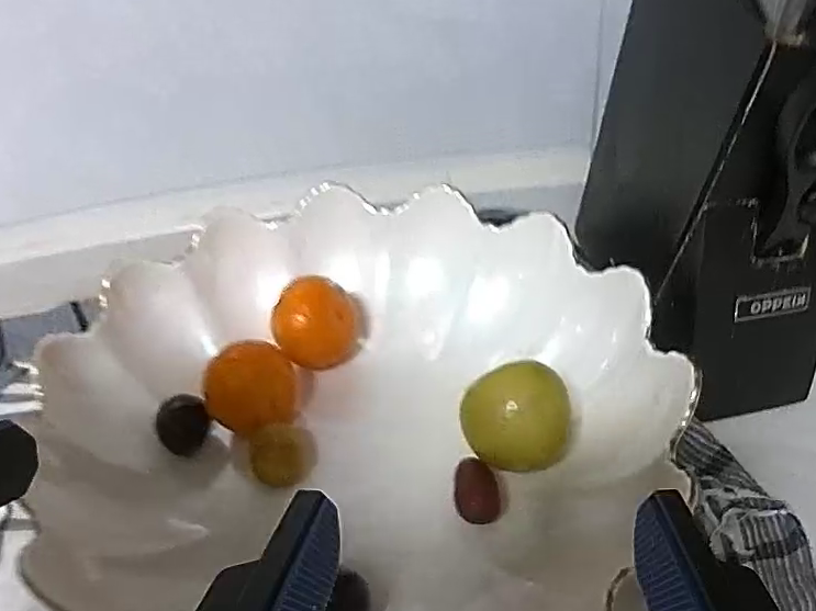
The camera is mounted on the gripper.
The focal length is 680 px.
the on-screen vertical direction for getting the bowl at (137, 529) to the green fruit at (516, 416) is up
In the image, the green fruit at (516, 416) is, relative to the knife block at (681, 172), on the left.
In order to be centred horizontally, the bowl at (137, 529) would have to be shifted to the right.
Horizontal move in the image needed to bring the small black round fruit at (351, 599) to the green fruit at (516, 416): right.
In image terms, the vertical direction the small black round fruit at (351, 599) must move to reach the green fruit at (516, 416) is up.
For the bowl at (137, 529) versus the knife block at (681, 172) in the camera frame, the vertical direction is down.
